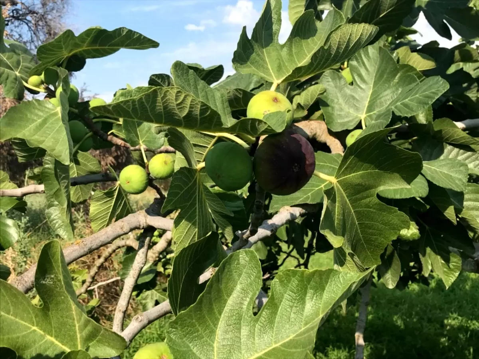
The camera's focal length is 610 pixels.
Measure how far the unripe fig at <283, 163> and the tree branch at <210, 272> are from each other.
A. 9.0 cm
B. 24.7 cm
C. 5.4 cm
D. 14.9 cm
D.
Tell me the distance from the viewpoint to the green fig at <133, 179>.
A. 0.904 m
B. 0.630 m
B.
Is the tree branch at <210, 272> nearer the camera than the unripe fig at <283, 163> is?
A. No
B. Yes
A.
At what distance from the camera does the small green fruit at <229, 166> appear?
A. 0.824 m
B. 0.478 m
B.
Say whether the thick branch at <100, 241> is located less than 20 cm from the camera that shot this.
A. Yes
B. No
B.
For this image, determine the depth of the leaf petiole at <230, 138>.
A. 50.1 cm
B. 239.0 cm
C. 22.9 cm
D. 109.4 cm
A.
